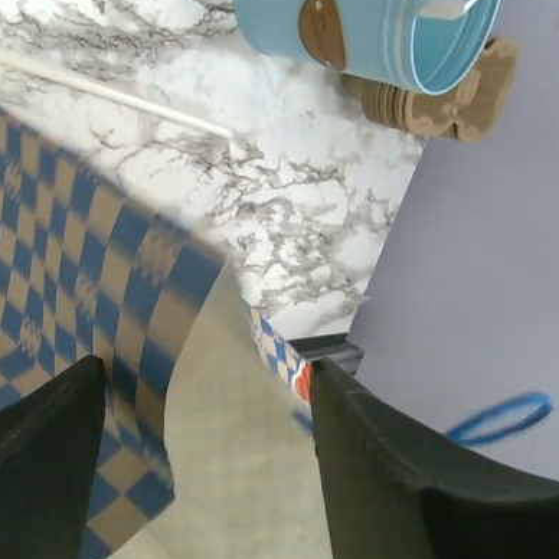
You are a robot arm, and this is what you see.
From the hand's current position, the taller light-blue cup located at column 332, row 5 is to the right.
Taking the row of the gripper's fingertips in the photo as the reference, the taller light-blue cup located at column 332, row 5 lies above it.
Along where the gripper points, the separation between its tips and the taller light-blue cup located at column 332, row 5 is 29.5 cm.
